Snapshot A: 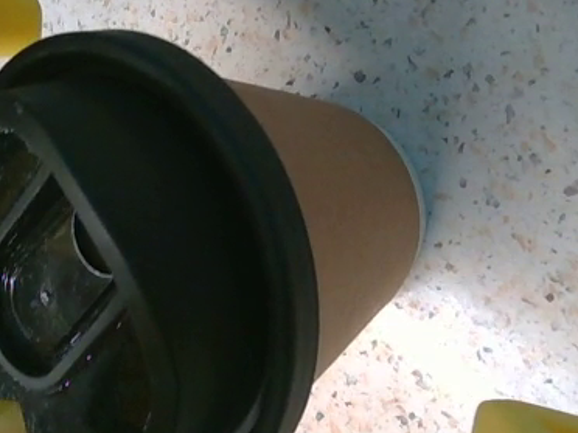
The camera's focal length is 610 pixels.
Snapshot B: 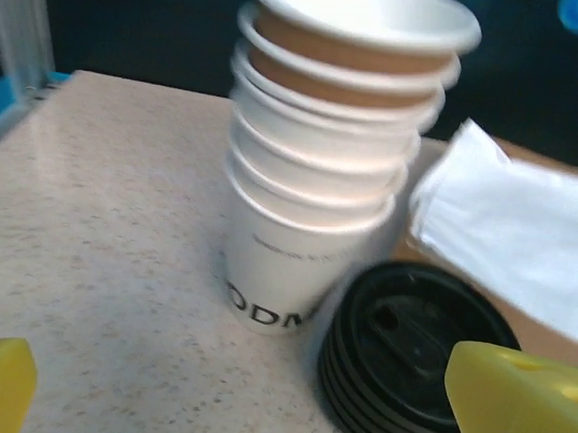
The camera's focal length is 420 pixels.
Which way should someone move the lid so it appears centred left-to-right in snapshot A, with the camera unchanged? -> right
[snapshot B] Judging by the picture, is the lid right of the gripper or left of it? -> right
